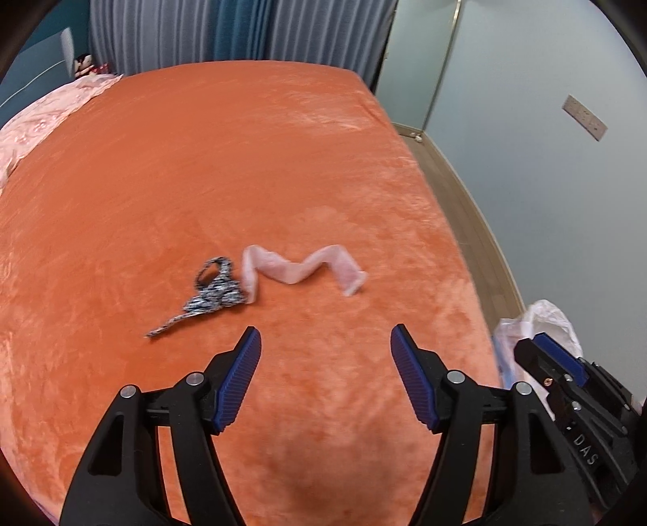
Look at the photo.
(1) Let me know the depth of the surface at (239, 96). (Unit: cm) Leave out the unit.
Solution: 60.0
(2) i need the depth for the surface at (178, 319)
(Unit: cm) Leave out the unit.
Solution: 23.6
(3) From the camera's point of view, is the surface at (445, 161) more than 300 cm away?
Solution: no
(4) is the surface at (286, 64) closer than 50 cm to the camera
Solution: no
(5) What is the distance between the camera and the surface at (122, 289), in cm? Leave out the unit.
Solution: 23.6
